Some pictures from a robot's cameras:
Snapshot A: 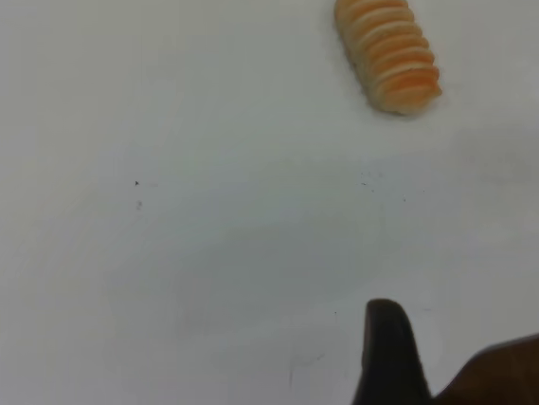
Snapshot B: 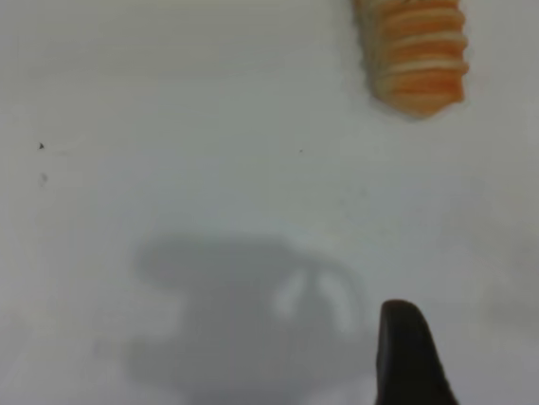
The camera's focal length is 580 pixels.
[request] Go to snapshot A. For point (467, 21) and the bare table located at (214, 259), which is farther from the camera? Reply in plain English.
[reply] Looks like point (467, 21).
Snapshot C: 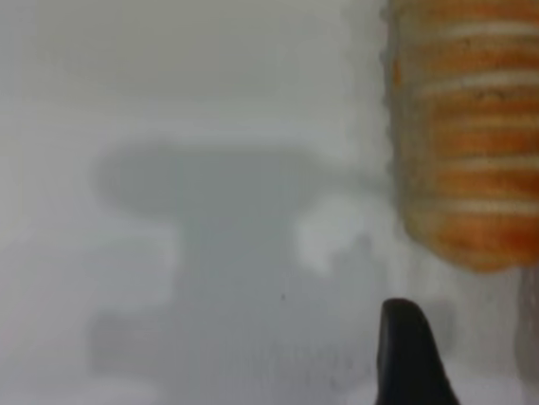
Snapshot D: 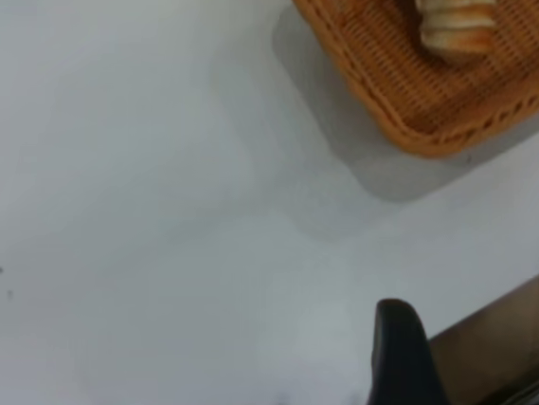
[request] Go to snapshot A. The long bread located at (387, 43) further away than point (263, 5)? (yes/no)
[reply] no
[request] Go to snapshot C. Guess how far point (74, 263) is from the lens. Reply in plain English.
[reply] It's roughly 239 millimetres from the lens.
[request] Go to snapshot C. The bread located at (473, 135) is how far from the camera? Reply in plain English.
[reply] Around 220 millimetres.
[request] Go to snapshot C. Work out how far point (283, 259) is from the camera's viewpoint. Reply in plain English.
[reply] I'd say 249 millimetres.
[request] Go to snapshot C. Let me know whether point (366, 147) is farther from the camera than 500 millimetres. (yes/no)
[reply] no
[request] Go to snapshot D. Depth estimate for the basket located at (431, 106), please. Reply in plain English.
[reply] About 463 millimetres from the camera.
